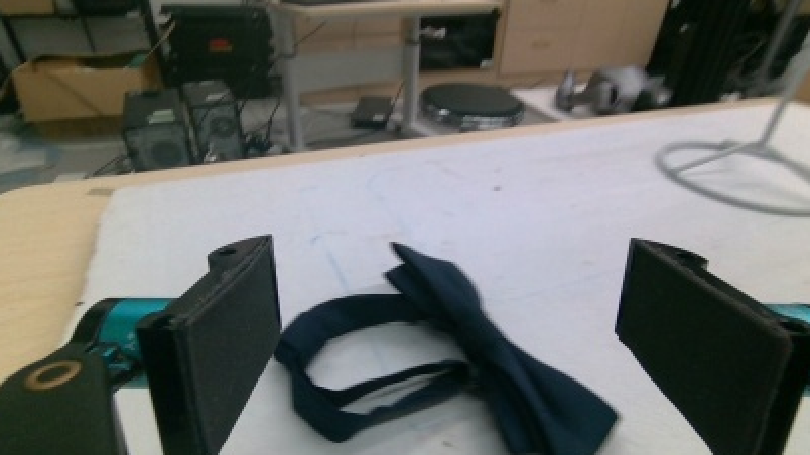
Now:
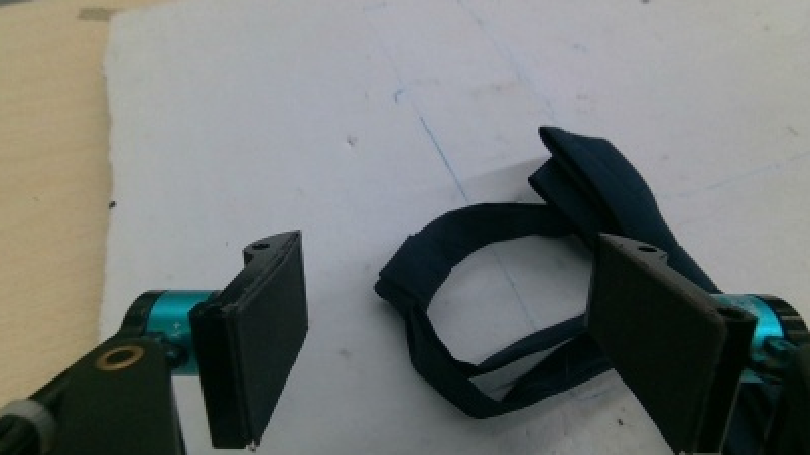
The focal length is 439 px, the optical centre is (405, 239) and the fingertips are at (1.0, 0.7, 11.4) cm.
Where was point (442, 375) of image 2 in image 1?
[315, 407]
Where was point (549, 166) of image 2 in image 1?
[401, 268]
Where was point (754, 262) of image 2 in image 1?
[556, 339]
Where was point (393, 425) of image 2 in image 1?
[268, 449]
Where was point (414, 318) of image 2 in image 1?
[296, 367]
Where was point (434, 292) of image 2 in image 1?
[315, 354]
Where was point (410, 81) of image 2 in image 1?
[324, 231]
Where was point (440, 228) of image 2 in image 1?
[323, 309]
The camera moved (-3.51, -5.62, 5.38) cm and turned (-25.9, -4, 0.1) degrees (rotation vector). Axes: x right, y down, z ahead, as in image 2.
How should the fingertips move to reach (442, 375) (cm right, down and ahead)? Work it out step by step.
Same point in image 1: (315, 407)
Lens distortion: small
Without the rotation = (315, 407) rotated by (25.9, 4, -0.1) degrees = (352, 200)
Shift in y = 200 - 375 = -175 px
Pixels from centre = 200 - 239 = -39 px
Depth = (focal length · move down - pixels from centre · move ahead) / shift = (439 · (-5.62) - (-39) · 5.38) / (-175) = (-2467.18 - (-209.82)) / (-175) = -2257.36 / (-175) = 12.9 cm
Right of the camera = (x - centre x) · depth / focal length = (442 - 405) · 12.9 / 439 = 1.1 cm
Down from the camera = (y - centre y) · depth / focal length = (375 - 239) · 12.9 / 439 = 4.0 cm
Offset = (right, down, depth) - fingertips = (1.1, 4.0, 12.9) - (1.0, 0.7, 11.4) = (0.1, 3.3, 1.5) cm
Would closing now pinch that exact spot? no
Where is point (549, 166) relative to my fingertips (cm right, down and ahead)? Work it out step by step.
Same point in image 1: (401, 268)
Lens distortion: small
Without the rotation = (401, 268) rotated by (25.9, 4, -0.1) degrees = (433, 60)
Shift in x = 433 - 549 = -116 px
Pixels from centre = 433 - 405 = 28 px
Depth = (focal length · move right - pixels from centre · move ahead) / shift = (439 · (-3.51) - 28 · 5.38) / (-116) = (-1540.89 - 150.64) / (-116) = -1691.53 / (-116) = 14.6 cm
Right of the camera = (x - centre x) · depth / focal length = (549 - 405) · 14.6 / 439 = 4.8 cm
Down from the camera = (y - centre y) · depth / focal length = (166 - 239) · 14.6 / 439 = -2.4 cm
Offset = (right, down, depth) - fingertips = (4.8, -2.4, 14.6) - (1.0, 0.7, 11.4) = (3.8, -3.1, 3.2) cm
Would closing now pinch that exact spot? no
